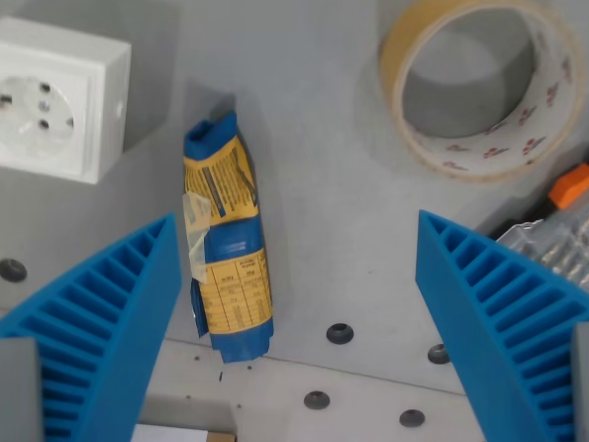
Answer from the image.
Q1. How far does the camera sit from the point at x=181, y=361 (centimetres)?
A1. approximately 40.4 centimetres

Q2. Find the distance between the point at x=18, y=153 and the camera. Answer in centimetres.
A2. approximately 28.8 centimetres

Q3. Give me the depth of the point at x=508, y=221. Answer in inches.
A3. approximately 14.0 inches

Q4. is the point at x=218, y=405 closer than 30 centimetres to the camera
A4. no

